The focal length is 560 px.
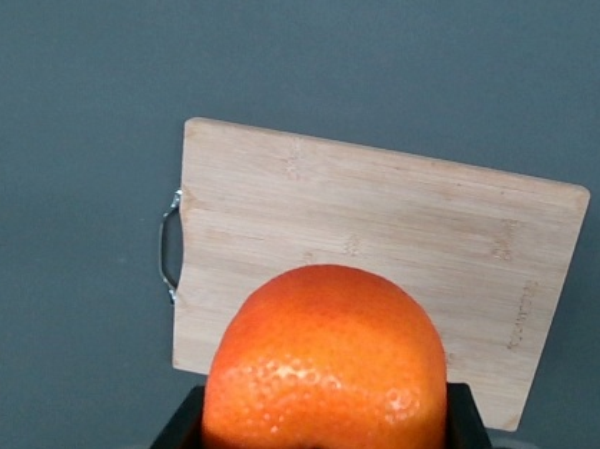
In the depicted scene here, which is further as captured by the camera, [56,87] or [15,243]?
[15,243]

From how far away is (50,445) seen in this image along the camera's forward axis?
24.17 inches

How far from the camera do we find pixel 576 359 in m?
0.475

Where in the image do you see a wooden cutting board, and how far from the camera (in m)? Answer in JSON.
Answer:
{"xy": [377, 246], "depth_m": 0.464}

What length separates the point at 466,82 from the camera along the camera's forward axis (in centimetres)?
41.9

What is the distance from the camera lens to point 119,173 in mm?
499

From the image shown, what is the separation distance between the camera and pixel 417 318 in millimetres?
149

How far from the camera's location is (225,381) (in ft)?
0.458

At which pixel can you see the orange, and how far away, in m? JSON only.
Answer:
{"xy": [327, 389], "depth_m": 0.131}

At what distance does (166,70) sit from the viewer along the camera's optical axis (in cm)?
46.2

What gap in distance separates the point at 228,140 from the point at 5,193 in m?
0.218

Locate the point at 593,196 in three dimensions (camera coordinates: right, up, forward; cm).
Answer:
(23.9, 2.3, 42.7)

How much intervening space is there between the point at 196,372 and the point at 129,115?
0.245 m

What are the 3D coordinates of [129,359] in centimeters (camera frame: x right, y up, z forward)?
(-16.4, -13.1, 56.0)

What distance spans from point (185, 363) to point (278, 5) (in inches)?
13.15

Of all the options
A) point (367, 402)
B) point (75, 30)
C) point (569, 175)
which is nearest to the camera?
point (367, 402)

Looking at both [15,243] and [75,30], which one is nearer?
[75,30]

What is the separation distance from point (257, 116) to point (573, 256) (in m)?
0.290

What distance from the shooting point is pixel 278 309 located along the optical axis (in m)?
0.146
